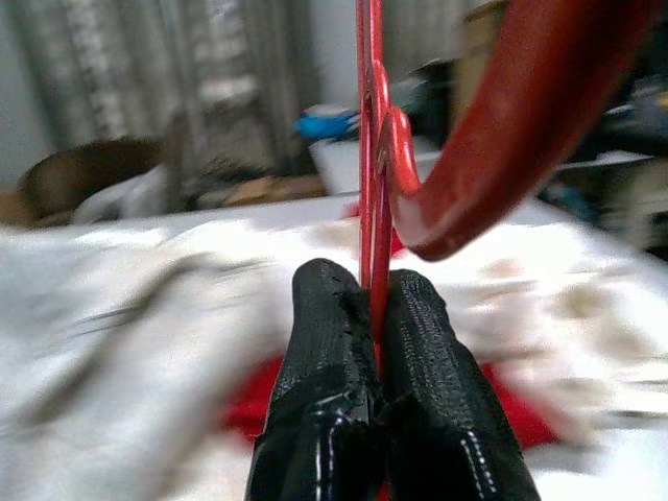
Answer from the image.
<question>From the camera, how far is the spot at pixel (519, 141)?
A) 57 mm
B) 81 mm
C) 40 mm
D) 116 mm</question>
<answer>A</answer>
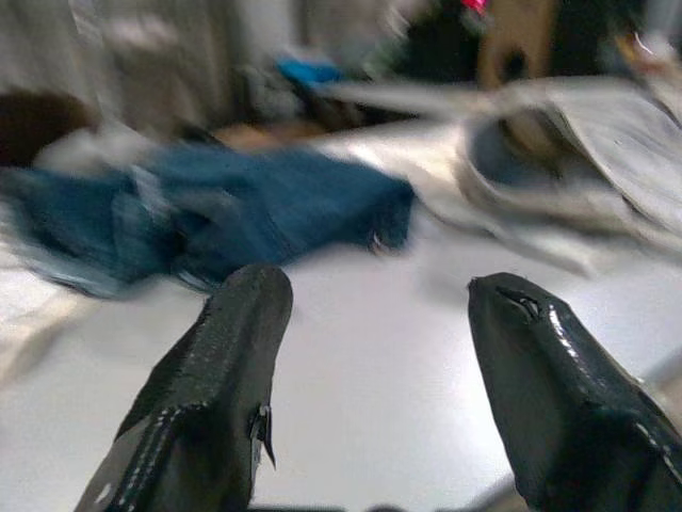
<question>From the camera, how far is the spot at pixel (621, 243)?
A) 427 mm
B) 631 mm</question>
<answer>A</answer>
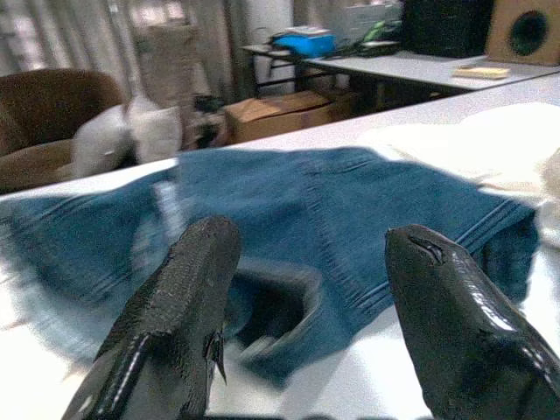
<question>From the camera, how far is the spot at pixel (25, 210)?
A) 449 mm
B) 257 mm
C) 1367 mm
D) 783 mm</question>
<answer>B</answer>
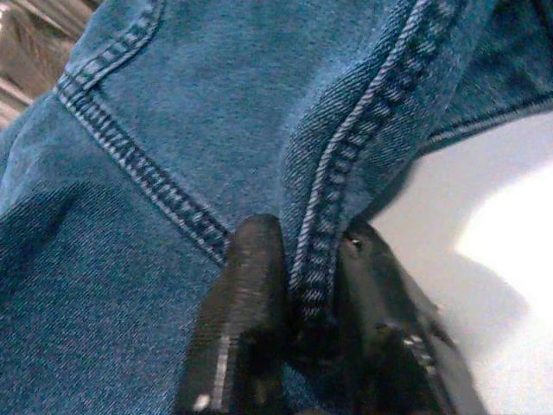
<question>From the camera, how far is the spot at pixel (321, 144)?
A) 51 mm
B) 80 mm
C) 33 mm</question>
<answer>B</answer>
